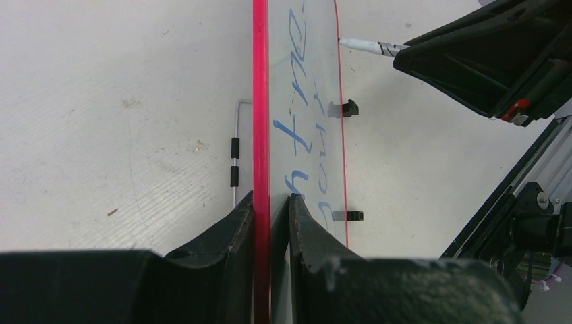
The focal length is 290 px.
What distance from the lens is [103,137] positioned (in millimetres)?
334

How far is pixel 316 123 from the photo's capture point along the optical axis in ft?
0.75

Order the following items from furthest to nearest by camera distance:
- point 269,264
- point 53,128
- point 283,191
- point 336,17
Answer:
point 336,17 → point 53,128 → point 283,191 → point 269,264

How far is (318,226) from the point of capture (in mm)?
97

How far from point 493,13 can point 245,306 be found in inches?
9.08

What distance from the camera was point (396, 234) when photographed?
0.43 meters

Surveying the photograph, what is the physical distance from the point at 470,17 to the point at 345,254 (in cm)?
21.0

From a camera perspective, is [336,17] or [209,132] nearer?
[209,132]

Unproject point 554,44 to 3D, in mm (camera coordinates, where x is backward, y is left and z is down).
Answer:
(-160, -149, -67)

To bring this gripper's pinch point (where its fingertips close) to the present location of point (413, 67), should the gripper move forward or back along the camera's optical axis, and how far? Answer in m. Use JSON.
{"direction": "forward", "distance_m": 0.072}

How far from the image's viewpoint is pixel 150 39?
1.194ft

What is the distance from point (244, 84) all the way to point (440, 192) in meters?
0.35

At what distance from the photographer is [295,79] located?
177 millimetres

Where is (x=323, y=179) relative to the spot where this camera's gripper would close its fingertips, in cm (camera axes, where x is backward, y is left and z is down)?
(-9.5, -3.8, -0.5)

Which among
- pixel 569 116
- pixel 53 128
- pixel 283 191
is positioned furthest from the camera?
pixel 569 116

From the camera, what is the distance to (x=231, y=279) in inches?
2.70

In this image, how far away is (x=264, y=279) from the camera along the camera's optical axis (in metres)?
0.11

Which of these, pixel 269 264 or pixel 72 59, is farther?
pixel 72 59

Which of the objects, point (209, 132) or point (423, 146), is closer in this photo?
point (209, 132)

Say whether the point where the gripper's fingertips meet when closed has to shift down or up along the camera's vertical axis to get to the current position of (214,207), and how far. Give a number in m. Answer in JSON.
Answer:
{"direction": "down", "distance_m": 0.035}

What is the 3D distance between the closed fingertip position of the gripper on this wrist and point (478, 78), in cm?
16.4

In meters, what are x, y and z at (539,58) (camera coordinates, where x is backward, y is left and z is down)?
(-0.167, -0.148, -0.062)

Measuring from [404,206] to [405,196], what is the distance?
0.02 meters

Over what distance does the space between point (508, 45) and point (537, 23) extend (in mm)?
16

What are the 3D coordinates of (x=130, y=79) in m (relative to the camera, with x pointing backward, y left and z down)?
(-0.351, 0.187, -0.104)

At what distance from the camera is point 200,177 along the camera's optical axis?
36.1 cm

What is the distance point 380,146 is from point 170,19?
0.34m
